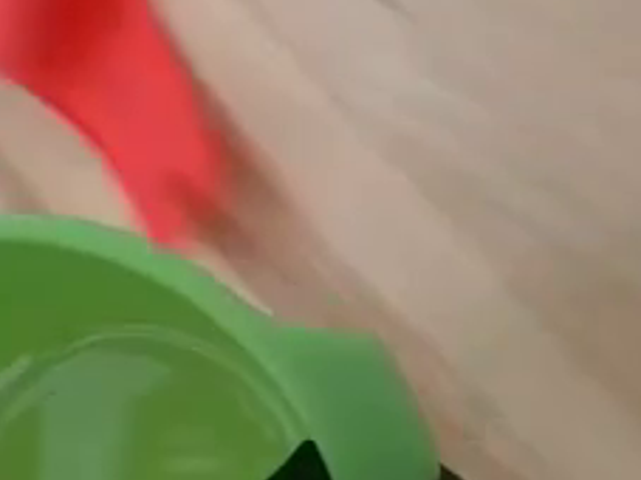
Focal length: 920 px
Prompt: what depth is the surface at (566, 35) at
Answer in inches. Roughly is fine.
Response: 7 in

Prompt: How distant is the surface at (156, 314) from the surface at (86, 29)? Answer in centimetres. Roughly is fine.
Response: 14 cm

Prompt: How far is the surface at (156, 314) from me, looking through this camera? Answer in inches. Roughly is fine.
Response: 5 in

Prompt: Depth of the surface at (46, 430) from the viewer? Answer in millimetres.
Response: 132 mm

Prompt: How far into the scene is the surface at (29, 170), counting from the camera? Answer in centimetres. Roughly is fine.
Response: 27 cm

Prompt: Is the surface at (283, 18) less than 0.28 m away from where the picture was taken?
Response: yes

